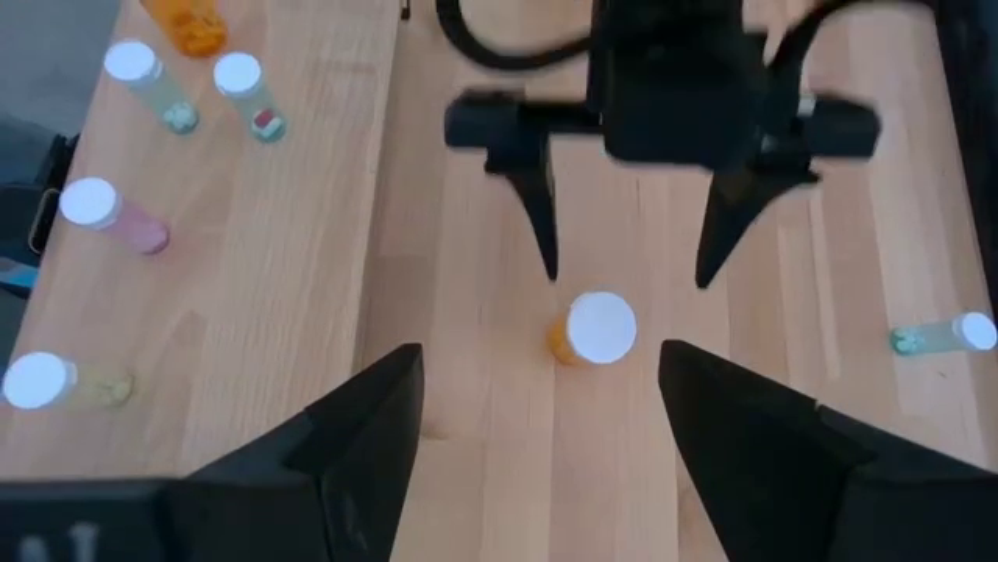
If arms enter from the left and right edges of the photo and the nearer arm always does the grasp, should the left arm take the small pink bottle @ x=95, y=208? yes
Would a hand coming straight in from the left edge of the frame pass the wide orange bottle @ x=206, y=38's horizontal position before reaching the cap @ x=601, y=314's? yes
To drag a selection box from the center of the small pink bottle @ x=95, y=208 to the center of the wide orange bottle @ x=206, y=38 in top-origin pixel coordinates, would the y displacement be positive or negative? negative
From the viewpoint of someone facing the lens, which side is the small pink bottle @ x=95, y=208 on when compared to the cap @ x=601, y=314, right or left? right
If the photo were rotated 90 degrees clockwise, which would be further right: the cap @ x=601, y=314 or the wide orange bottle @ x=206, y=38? the wide orange bottle
